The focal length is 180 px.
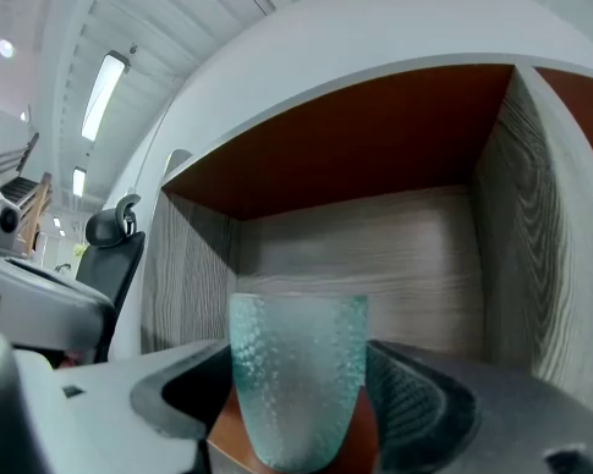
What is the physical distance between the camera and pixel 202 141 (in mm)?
469

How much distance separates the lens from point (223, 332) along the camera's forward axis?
22.0 centimetres

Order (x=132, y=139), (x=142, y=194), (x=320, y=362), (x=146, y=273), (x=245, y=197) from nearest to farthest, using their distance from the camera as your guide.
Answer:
1. (x=320, y=362)
2. (x=146, y=273)
3. (x=245, y=197)
4. (x=142, y=194)
5. (x=132, y=139)

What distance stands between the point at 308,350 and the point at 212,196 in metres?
0.194

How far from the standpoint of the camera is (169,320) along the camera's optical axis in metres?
0.162

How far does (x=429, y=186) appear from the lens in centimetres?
16.3

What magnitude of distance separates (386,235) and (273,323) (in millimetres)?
155

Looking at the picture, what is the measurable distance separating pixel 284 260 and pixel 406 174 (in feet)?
0.539

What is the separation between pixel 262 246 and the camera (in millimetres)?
252

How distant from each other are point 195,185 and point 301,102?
137mm

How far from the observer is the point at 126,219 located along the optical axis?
508 mm

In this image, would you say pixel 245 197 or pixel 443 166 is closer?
pixel 443 166

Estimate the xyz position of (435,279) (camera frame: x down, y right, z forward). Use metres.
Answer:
(0.037, 0.130, 0.147)

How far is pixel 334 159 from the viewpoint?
5.58 inches

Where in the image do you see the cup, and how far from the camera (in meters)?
(297, 379), 0.064 meters

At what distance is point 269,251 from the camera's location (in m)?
0.243

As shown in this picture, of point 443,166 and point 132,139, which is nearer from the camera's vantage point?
point 443,166

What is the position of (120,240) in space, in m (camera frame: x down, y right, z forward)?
(0.000, -0.525, 0.424)
